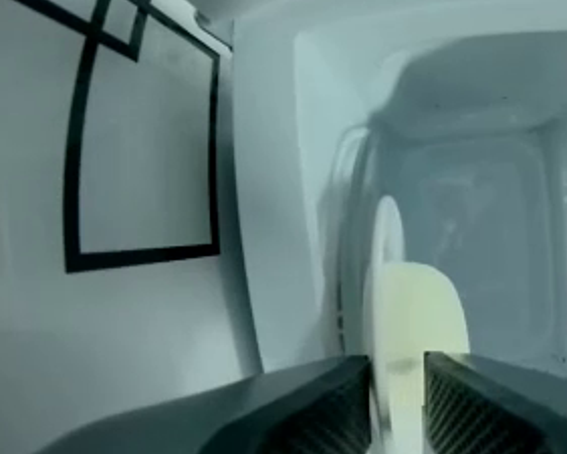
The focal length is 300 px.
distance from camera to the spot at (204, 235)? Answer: approximately 0.142 metres
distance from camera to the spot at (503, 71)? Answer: approximately 0.142 metres
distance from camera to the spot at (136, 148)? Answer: approximately 0.113 metres
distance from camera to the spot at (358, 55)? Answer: approximately 0.126 metres
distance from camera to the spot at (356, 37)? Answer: approximately 0.112 metres
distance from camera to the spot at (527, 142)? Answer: approximately 0.255 metres
